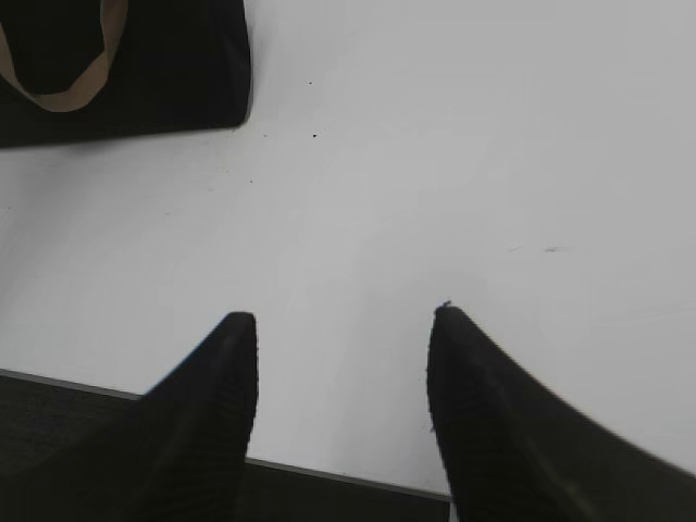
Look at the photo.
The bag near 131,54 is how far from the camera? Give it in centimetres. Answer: 39.0 centimetres
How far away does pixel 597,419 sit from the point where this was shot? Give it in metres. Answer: 0.306 metres
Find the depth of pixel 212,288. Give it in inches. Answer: 14.0 inches
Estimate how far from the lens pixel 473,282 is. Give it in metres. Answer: 0.356 metres
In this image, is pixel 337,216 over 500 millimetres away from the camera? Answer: no
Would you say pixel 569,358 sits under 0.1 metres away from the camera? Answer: no
